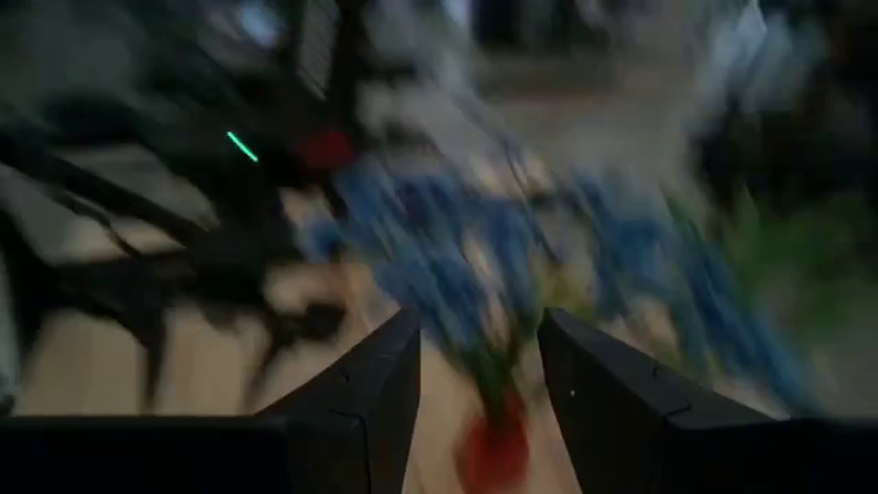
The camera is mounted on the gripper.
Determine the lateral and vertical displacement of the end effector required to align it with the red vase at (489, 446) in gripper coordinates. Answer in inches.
right by 1.3 inches, down by 10.4 inches
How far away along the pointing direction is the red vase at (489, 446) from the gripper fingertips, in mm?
about 231 millimetres
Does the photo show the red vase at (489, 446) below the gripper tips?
yes
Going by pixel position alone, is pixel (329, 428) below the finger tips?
yes
